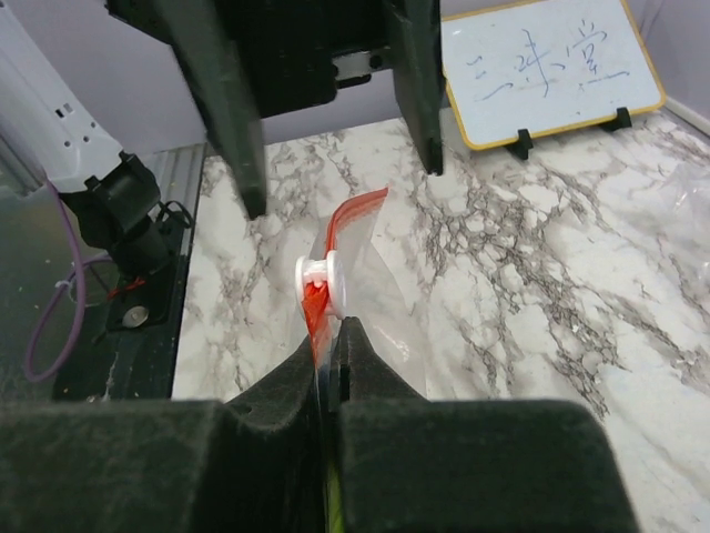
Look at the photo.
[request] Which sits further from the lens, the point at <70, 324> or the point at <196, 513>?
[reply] point at <70, 324>
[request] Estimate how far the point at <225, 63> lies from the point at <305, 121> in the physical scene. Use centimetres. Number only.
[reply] 63.8
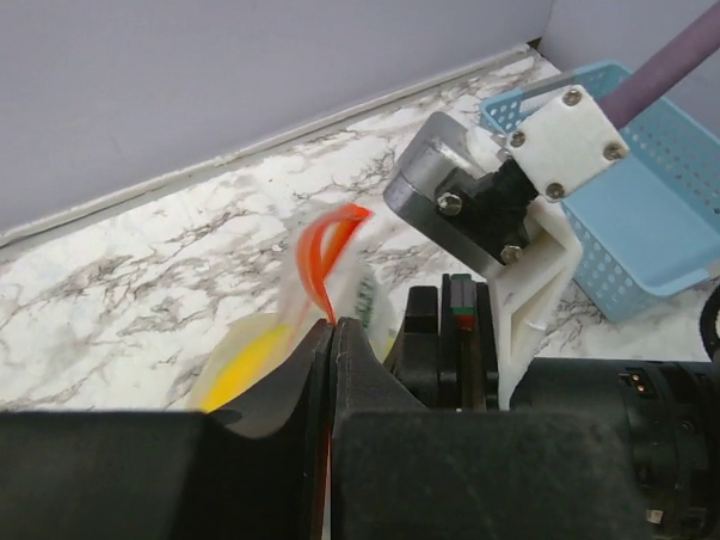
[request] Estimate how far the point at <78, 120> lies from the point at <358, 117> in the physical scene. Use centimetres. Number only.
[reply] 35.0
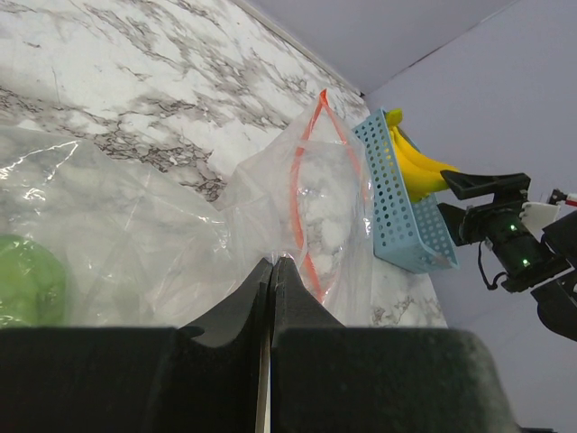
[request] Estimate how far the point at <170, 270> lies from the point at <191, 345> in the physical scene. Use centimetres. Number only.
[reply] 23.0
